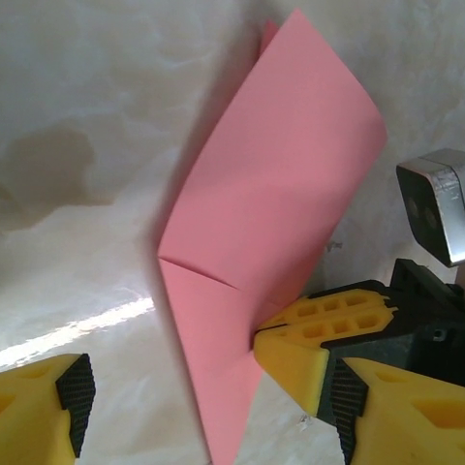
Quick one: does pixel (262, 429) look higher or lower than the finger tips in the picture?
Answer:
Lower
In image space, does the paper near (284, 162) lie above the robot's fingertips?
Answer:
Yes
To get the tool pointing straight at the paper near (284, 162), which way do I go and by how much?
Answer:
Right: 3.2 centimeters / up: 2.6 centimeters
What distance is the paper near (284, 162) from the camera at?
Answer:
17.1 centimeters
